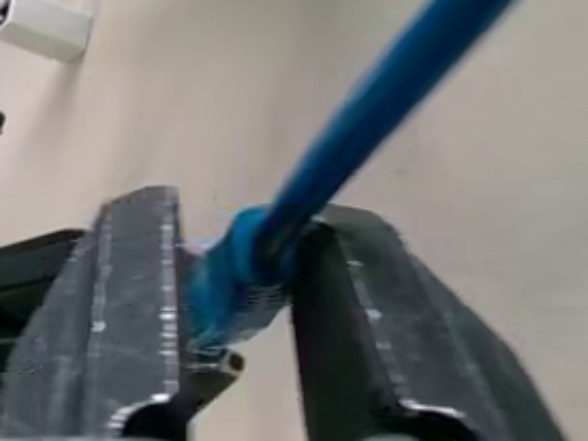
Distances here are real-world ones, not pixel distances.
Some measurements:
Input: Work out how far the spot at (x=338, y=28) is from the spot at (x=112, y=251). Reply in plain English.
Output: Approximately 15.4 cm.
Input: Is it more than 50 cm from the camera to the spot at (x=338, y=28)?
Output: no
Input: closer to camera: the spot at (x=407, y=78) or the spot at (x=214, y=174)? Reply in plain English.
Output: It looks like the spot at (x=407, y=78) is nearer.
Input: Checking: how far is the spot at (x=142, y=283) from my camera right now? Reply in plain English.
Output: Somewhere near 7.6 cm.
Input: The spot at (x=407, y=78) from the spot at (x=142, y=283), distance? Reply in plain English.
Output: 3.0 cm or so.
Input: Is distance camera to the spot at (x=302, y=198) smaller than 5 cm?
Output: no
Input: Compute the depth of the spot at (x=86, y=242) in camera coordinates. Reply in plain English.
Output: Estimated at 8.5 cm.
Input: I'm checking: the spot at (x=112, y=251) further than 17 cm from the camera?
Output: no
